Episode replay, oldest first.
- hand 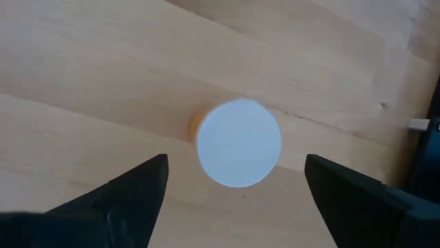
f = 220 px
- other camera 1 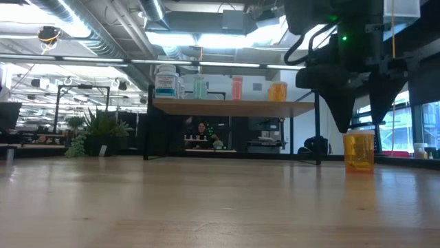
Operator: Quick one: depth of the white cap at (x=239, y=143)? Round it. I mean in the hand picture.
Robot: 4 inches
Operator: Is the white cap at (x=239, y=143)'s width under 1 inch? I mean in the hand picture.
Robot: No
